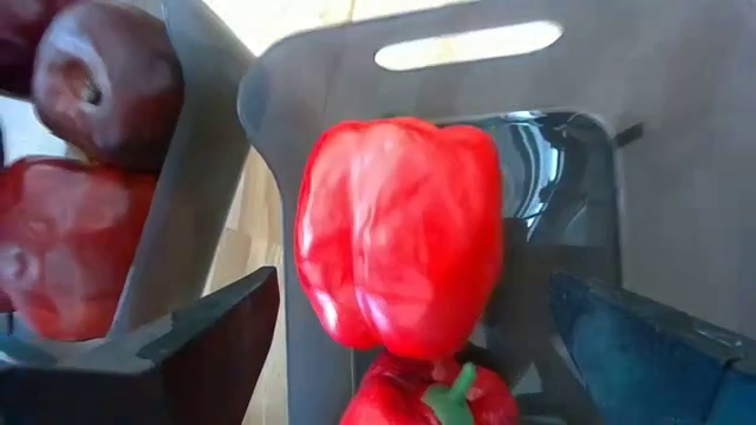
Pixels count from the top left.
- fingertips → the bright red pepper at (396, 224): 1.9 cm.
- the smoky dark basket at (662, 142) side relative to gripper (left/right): Right.
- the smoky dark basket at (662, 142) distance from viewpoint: 16.3 cm.
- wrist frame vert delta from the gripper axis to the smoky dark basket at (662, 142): Up: 3.0 cm.
